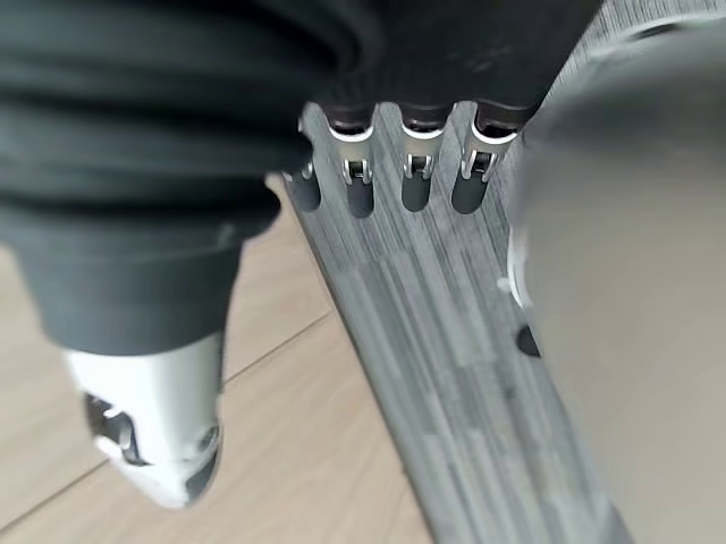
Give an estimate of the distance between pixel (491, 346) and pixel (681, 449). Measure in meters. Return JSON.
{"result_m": 0.622}
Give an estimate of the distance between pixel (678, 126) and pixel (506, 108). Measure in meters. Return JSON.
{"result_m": 0.055}
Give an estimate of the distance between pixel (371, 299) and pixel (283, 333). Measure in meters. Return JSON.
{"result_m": 0.215}
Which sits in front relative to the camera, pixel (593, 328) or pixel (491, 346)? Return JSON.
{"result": "pixel (593, 328)"}
